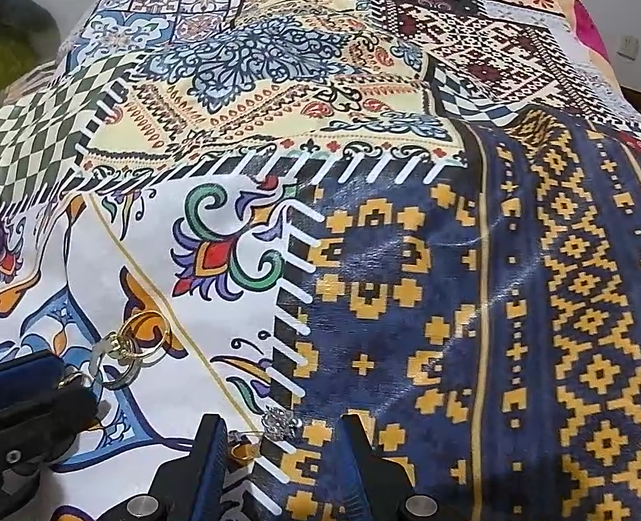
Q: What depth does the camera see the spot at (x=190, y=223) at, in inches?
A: 5.8in
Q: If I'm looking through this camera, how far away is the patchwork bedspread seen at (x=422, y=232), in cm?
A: 13.3cm
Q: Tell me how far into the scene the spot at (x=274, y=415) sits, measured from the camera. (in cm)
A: 12.5cm
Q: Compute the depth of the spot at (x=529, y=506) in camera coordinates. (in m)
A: 0.078m
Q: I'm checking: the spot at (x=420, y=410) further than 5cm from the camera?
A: yes
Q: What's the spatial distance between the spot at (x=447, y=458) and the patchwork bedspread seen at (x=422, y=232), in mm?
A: 71mm
